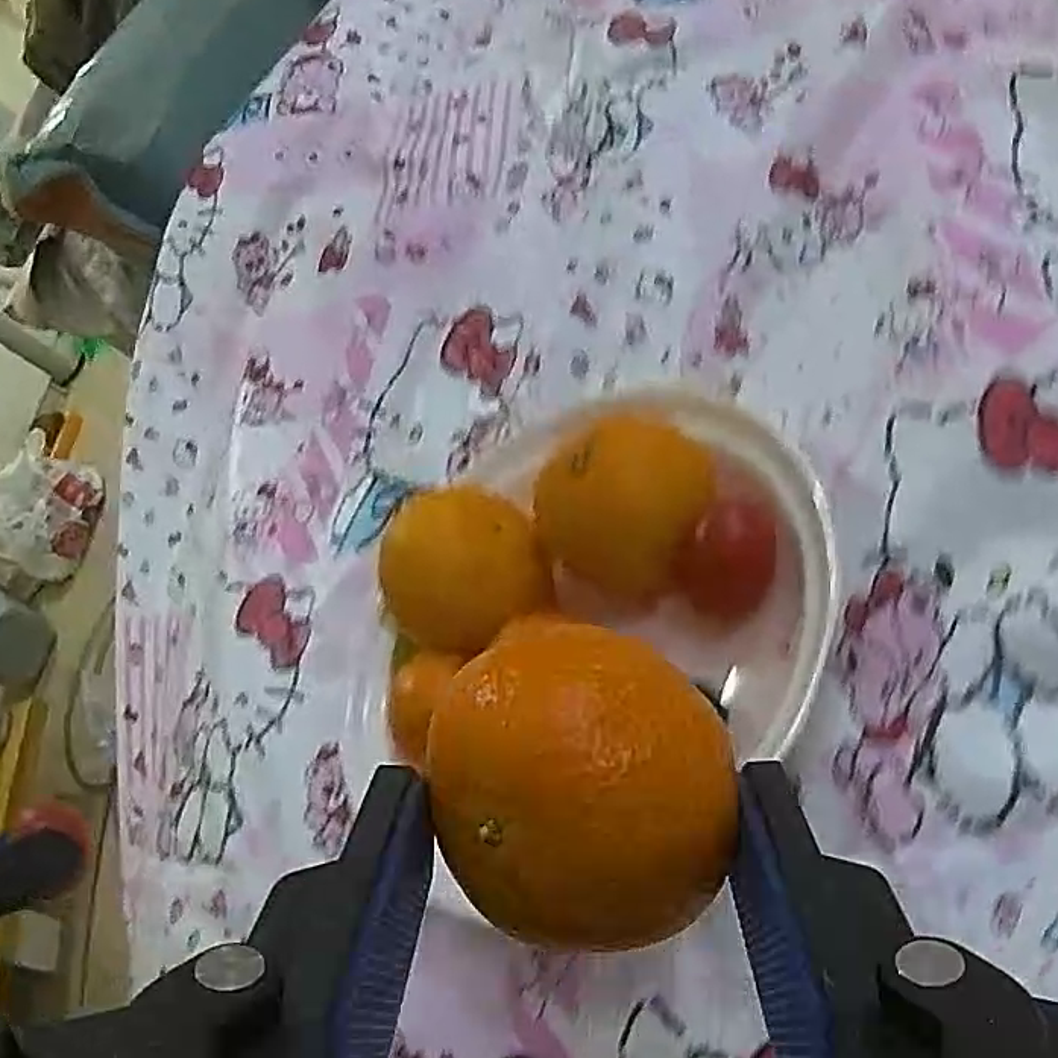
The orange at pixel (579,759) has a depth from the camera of 11 centimeters.
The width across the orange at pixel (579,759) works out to 4 centimeters.
